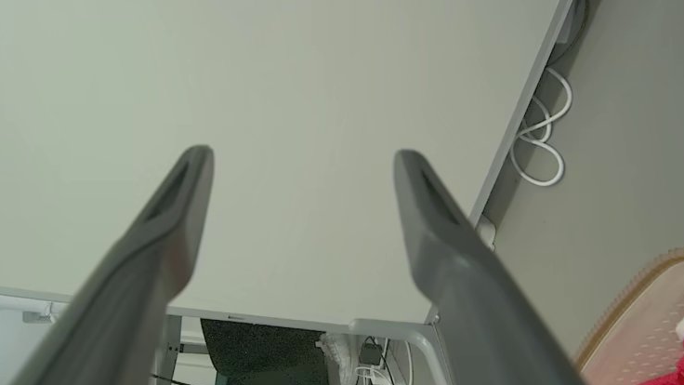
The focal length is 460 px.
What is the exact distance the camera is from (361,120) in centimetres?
77.3

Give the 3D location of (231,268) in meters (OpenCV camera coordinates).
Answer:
(-0.224, 0.152, 0.929)

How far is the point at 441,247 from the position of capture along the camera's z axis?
0.078 meters

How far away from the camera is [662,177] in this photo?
0.606m

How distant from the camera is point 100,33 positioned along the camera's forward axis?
637 mm

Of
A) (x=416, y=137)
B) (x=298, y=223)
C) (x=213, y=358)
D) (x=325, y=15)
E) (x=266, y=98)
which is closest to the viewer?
(x=325, y=15)

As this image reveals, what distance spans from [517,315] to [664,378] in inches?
21.56

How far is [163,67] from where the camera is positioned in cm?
68.0

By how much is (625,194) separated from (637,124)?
100mm

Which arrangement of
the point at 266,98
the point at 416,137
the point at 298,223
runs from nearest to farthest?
the point at 266,98 → the point at 416,137 → the point at 298,223

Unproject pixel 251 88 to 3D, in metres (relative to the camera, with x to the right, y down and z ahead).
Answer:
(-0.148, -0.167, 0.718)

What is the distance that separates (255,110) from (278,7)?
0.567 feet

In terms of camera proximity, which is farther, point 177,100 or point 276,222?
point 276,222

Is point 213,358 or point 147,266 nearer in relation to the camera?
point 147,266

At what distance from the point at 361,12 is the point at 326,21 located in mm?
55

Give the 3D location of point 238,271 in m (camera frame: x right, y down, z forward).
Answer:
(-0.212, 0.158, 0.937)

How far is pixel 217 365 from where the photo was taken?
168.4 cm

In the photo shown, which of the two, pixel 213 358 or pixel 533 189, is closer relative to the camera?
pixel 533 189

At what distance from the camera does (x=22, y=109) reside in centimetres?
68.7

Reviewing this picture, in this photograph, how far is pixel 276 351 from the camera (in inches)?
74.88

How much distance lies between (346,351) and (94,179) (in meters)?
1.368

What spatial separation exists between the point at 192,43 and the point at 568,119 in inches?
24.85

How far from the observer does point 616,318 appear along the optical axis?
0.465m
